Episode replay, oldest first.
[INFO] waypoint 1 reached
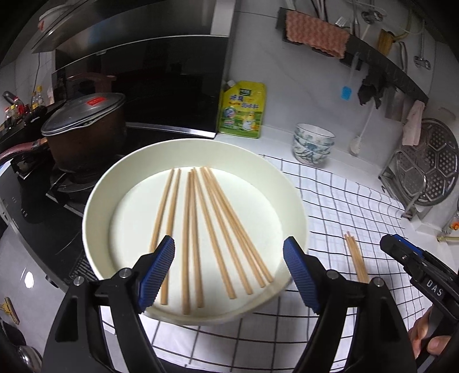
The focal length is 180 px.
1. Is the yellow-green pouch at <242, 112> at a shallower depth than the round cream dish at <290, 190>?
no
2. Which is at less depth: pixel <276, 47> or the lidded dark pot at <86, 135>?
the lidded dark pot at <86, 135>
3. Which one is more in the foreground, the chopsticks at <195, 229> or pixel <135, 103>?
the chopsticks at <195, 229>
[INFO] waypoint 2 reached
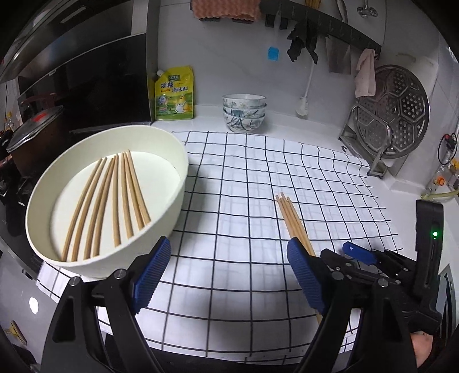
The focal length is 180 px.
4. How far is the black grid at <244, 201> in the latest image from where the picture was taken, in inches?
about 11 in
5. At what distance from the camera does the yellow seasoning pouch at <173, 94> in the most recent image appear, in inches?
about 18 in
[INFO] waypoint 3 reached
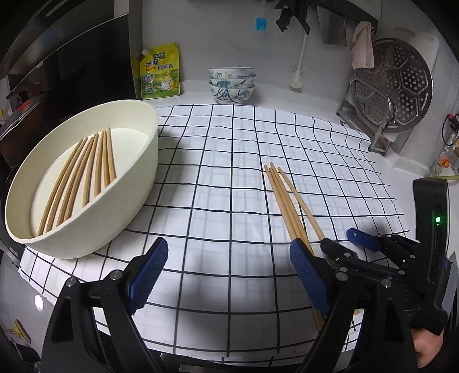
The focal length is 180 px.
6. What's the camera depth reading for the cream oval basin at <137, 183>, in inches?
about 6 in
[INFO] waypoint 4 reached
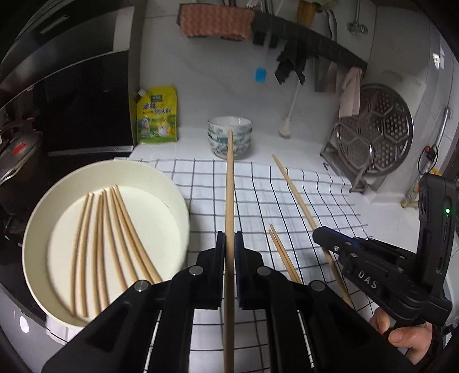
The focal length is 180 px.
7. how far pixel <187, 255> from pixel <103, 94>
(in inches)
about 18 in
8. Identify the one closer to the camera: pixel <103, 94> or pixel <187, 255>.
pixel <187, 255>
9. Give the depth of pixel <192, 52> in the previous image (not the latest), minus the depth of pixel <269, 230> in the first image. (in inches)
5 in
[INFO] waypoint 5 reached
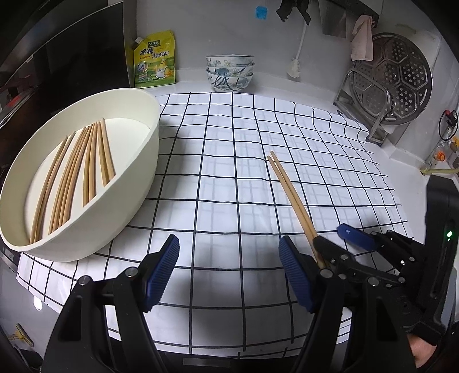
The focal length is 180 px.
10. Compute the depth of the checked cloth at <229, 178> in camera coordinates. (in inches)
about 9 in
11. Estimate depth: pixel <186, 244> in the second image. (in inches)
about 9 in
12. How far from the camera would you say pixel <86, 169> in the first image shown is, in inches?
about 9 in
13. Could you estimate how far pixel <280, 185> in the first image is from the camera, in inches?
about 11 in
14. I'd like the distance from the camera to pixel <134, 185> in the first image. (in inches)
about 11 in
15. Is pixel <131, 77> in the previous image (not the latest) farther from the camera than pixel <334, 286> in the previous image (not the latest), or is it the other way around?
pixel <131, 77> in the previous image (not the latest)
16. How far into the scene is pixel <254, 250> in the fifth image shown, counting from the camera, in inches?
about 7 in
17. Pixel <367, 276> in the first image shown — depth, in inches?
about 9 in
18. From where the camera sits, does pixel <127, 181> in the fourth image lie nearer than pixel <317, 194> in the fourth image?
yes
